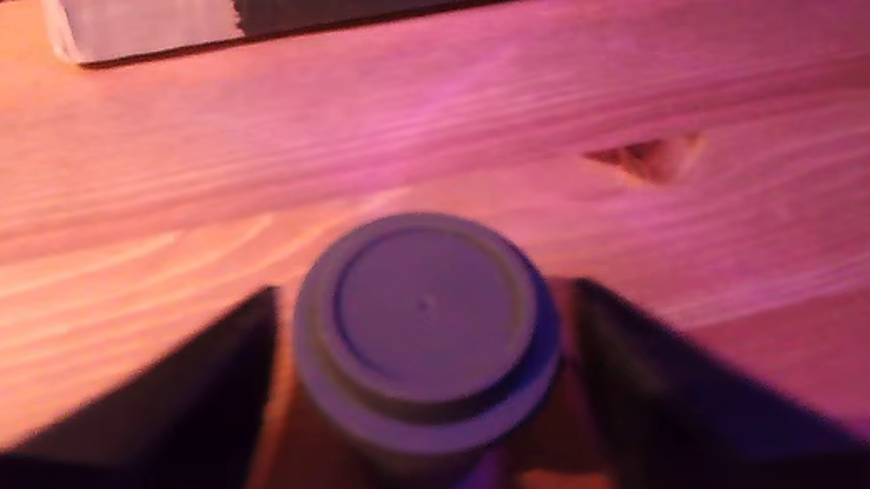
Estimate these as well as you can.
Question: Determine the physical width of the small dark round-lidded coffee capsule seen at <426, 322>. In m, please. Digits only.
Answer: 0.034

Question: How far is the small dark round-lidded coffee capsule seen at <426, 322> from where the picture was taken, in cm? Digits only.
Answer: 9.8

